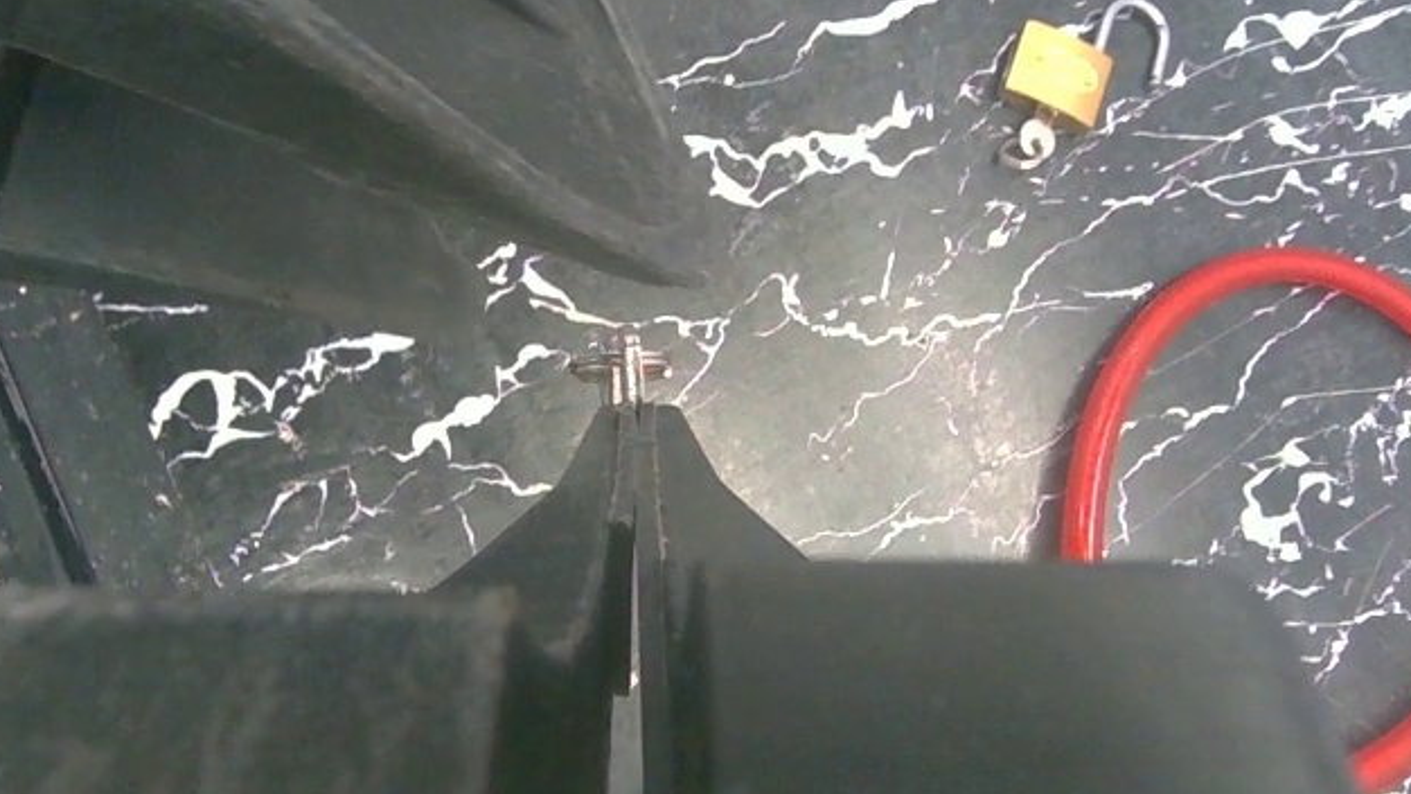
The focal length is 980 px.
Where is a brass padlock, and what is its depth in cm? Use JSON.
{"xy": [1060, 64], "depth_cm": 35.6}
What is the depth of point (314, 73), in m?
0.084
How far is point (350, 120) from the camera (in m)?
0.091
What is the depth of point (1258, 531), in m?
0.338
